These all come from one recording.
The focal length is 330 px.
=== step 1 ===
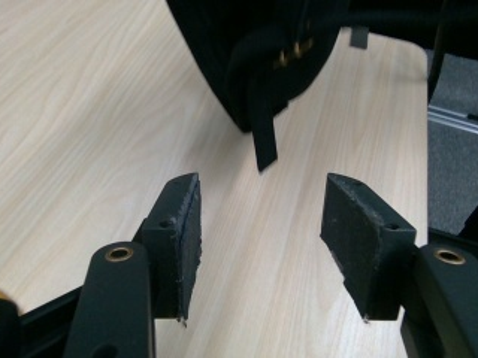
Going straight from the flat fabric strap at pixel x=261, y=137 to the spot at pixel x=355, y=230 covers 11.1 cm.
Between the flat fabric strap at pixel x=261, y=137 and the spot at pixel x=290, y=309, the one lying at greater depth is the spot at pixel x=290, y=309.
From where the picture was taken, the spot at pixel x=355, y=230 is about 8.5 cm away.
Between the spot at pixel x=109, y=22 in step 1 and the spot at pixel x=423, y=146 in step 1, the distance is 38.2 cm.
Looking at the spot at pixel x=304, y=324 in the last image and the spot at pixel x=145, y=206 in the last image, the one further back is the spot at pixel x=145, y=206 in the last image.
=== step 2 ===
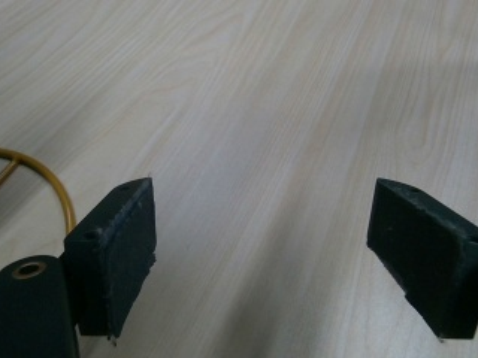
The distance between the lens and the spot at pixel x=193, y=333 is 15.0 cm.
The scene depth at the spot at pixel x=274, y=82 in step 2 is 24.2 cm.
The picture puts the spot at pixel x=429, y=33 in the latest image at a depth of 27.8 cm.
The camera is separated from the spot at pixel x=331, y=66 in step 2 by 25.3 cm.
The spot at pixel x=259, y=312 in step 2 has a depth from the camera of 15.5 cm.
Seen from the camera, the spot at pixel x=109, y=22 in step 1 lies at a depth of 39.3 cm.
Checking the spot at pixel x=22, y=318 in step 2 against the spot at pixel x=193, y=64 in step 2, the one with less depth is the spot at pixel x=22, y=318 in step 2.
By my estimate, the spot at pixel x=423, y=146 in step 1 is 31.6 cm from the camera.
